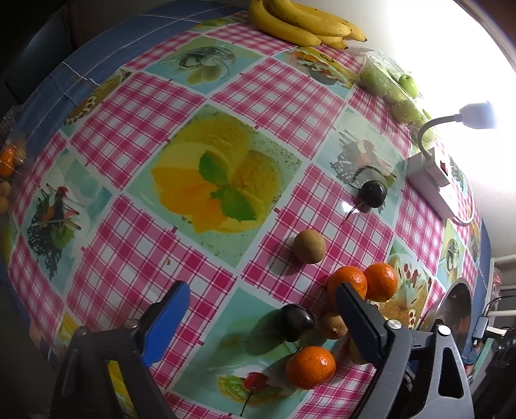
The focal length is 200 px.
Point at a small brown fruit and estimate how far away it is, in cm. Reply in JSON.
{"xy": [309, 243], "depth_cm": 13.8}
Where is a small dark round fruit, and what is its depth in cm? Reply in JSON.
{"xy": [373, 191], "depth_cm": 16.5}
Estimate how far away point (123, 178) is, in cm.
13.5
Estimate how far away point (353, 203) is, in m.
0.18
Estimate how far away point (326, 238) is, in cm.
16.5
